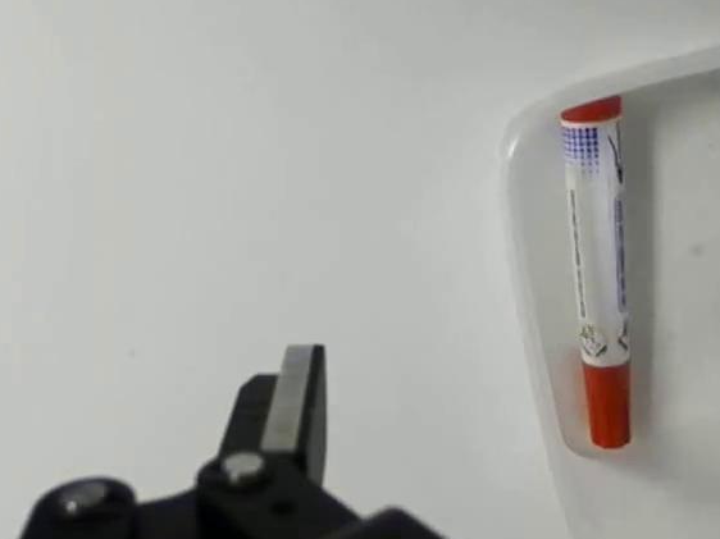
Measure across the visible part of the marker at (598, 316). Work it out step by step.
Physical size ≈ 12.5 cm
Edges: (590, 101), (603, 449)
Size in pixels = √((603 - 590)² + (449 - 101)²) = 348 px
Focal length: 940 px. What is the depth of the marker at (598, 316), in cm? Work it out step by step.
Distance = focal length × physical size / size in pixels = 940 × 12.5 / 348 = 33.8 cm
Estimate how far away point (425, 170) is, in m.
0.313
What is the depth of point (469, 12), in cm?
29.8
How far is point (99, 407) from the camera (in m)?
0.324
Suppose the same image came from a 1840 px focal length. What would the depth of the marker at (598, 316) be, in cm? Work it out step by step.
Distance = focal length × physical size / size in pixels = 1840 × 12.5 / 348 = 66.1 cm
